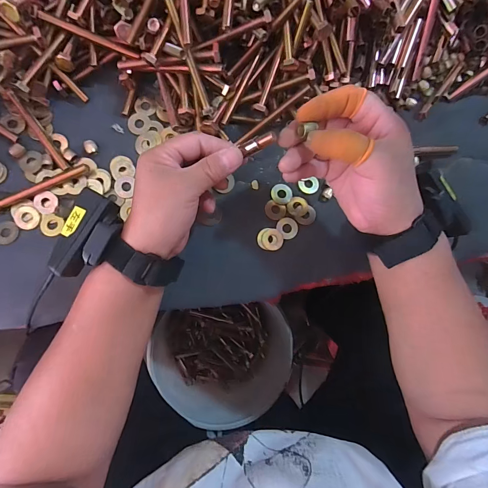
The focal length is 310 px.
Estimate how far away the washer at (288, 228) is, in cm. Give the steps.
Endpoints: (281, 219), (294, 237)
Real size ≈ 2.6 cm
Size in the image = √((294 − 281)² + (237 − 219)²) = 22 px
Depth = focal length × real size / size in the image = 310 × 2.6 / 22 = 36.6 cm
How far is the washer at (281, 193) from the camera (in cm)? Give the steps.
Endpoints: (270, 194), (292, 194)
Real size ≈ 2.6 cm
Size in the image = 292 − 270 = 22 px
Depth = focal length × real size / size in the image = 310 × 2.6 / 22 = 36.6 cm
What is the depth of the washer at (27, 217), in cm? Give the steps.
Endpoints: (11, 216), (40, 216)
Real size ≈ 3.0 cm
Size in the image = 40 − 11 = 29 px
Depth = focal length × real size / size in the image = 310 × 3.0 / 29 = 32.1 cm
